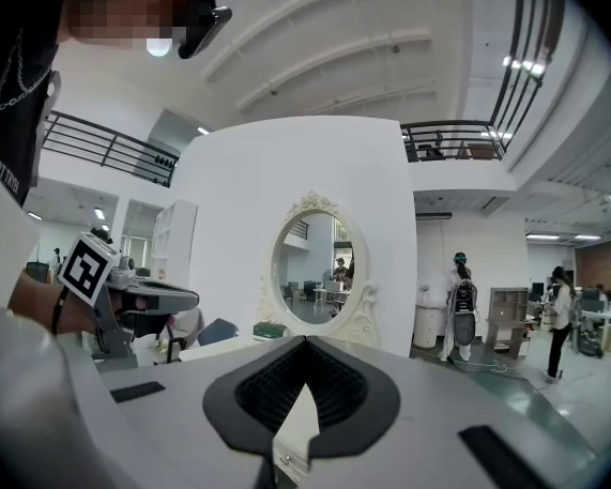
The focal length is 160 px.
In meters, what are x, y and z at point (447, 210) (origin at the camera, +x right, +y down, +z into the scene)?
(2.513, -0.651, 2.288)

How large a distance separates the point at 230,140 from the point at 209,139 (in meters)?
0.833

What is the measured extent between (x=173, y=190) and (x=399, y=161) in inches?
133.19

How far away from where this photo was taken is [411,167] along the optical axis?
193.3 centimetres

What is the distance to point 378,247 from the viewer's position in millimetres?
641

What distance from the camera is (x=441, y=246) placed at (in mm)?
2532

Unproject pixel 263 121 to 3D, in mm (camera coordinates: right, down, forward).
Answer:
(-391, -1155, 1303)

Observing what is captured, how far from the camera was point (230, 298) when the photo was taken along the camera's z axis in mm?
1074

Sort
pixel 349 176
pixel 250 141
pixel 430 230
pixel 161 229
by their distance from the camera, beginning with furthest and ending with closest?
pixel 430 230 → pixel 161 229 → pixel 250 141 → pixel 349 176

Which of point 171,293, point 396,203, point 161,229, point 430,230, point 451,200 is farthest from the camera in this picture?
point 430,230

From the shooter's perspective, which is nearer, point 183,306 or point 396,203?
point 183,306

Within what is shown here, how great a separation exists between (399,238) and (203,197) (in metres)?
1.867

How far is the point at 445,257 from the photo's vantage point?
2465mm

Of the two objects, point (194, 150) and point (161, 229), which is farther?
point (194, 150)

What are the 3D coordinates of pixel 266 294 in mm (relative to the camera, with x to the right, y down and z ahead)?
(-215, 277, 855)

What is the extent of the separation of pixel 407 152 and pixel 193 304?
118.88 inches

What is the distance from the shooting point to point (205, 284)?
50.69 inches

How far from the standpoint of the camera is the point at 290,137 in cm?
104.2

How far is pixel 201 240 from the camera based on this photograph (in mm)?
1446

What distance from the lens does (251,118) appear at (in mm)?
4301

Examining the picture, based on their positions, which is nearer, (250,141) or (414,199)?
(250,141)

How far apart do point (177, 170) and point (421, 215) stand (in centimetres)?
468.2

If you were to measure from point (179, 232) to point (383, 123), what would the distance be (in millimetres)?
1975
